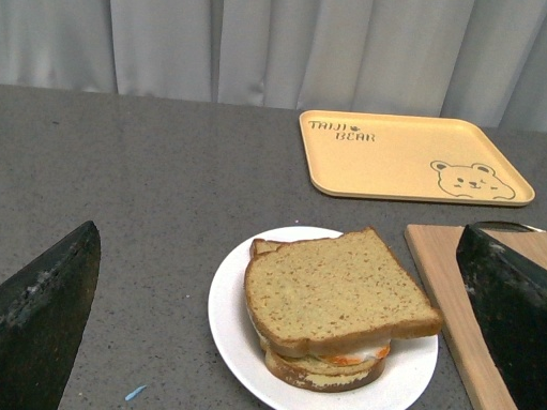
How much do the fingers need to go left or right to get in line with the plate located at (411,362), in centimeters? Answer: 13.3 centimeters right or so.
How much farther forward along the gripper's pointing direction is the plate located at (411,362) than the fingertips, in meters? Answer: 0.136 meters in the pointing direction.
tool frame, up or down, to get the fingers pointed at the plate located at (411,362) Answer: It's down in the gripper's frame.
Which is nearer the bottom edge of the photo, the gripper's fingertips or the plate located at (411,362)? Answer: The plate located at (411,362) is nearer the bottom of the photo than the gripper's fingertips.
